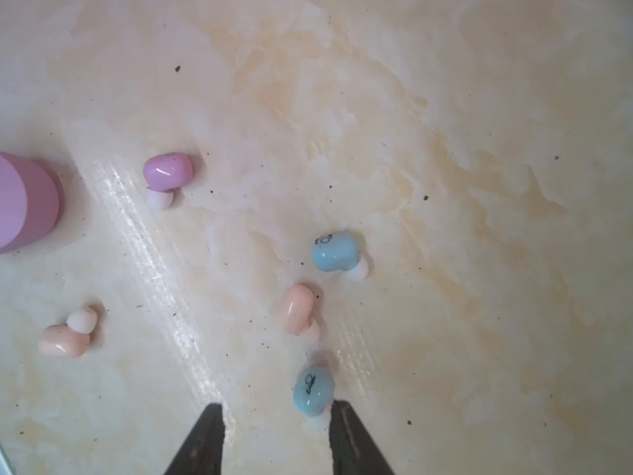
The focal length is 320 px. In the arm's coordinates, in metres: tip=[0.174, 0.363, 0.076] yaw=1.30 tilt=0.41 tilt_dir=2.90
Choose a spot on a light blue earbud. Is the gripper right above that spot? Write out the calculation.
Light blue earbud: pixel (312, 390)
Where the gripper would land: (277, 344)
Gap right in the image ≈ 0.016 m
Gap up in the image ≈ -0.016 m
Image right, in the arm's axes = (cos(yaw), sin(yaw)) = (cos(1.30), sin(1.30)) = (0.267, 0.964)
Image up, in the arm's axes = (-sin(yaw), cos(yaw)) = (-0.964, 0.267)
Move = gap right · image right + gap up · image up = 0.016 · (0.267, 0.964) + (-0.016) · (-0.964, 0.267) = (0.020, 0.011) m
Target = tip + move = (0.174, 0.363) + (0.020, 0.011) = (0.194, 0.374) m
Distance to move = √(0.020² + 0.011²) = 0.023 m
Lined up (within 0.02 m)? 0.023 ≥ 0.02, so no
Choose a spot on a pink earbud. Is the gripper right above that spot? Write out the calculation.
Pink earbud: pixel (296, 307)
Where the gripper would land: (277, 344)
Gap right in the image ≈ 0.008 m
Gap up in the image ≈ 0.019 m
Image right, in the arm's axes = (cos(yaw), sin(yaw)) = (cos(1.30), sin(1.30)) = (0.267, 0.964)
Image up, in the arm's axes = (-sin(yaw), cos(yaw)) = (-0.964, 0.267)
Move = gap right · image right + gap up · image up = 0.008 · (0.267, 0.964) + 0.019 · (-0.964, 0.267) = (-0.016, 0.013) m
Target = tip + move = (0.174, 0.363) + (-0.016, 0.013) = (0.158, 0.376) m
Distance to move = √((-0.016)² + 0.013²) = 0.021 m
Lined up (within 0.02 m)? 0.021 ≥ 0.02, so no
